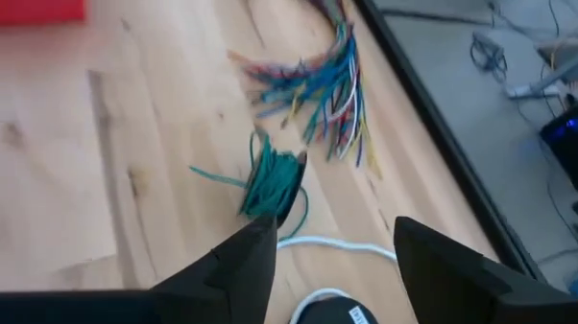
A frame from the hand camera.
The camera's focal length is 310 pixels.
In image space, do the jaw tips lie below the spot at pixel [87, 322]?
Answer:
no
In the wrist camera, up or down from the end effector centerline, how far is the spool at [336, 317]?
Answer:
down by 117 millimetres
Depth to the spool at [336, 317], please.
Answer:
220 millimetres
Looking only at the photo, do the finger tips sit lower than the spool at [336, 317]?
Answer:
no
